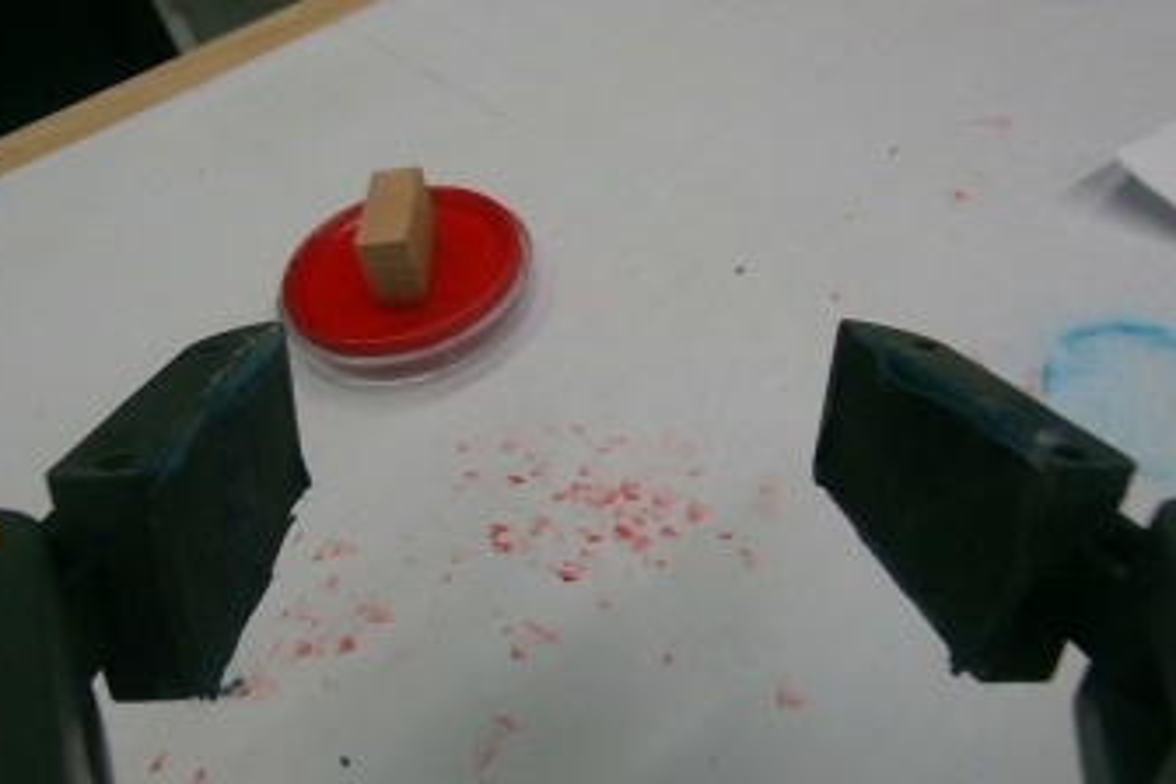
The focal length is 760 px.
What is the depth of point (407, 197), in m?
0.21
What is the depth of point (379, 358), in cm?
21.3
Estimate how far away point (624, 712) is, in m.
0.15
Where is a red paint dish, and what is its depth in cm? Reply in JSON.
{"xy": [369, 341], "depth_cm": 21.2}
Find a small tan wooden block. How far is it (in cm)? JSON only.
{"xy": [393, 229], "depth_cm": 20.6}
